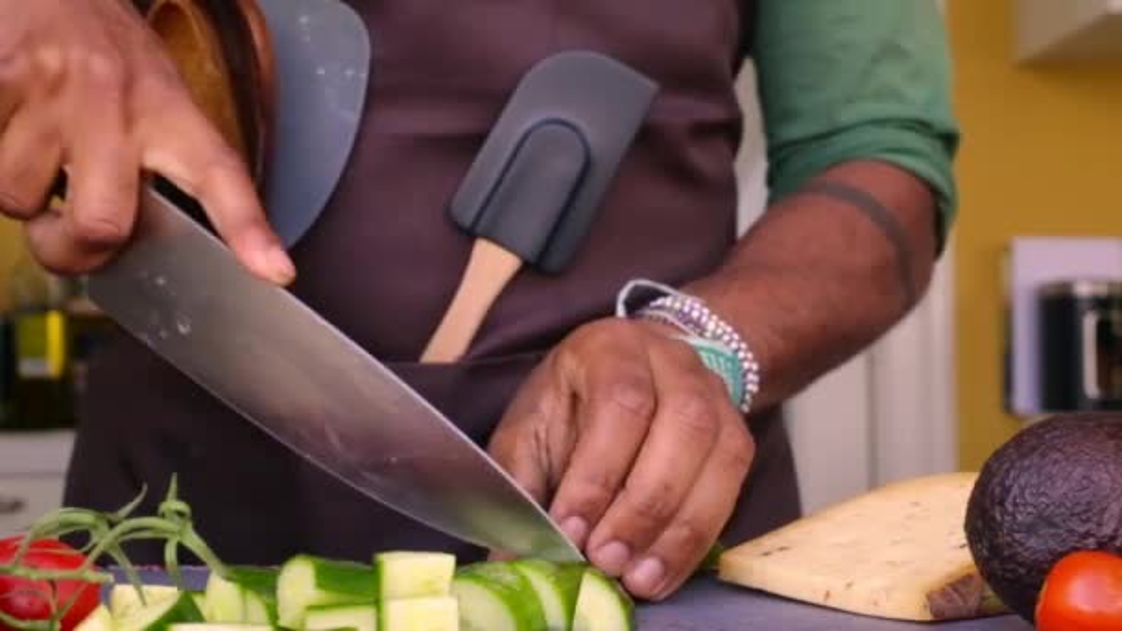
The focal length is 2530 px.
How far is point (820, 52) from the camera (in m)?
1.18
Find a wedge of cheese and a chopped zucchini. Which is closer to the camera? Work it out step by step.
Wedge of cheese: pixel (877, 554), depth: about 97.4 cm
Chopped zucchini: pixel (414, 574), depth: about 84.1 cm
Comparison: 84.1 < 97.4
Closer: chopped zucchini
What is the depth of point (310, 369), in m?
0.94
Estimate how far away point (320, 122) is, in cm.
108.9
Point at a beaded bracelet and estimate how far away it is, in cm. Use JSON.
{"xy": [702, 336], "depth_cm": 102.6}
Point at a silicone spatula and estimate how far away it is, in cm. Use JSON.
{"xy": [539, 181], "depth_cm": 108.0}
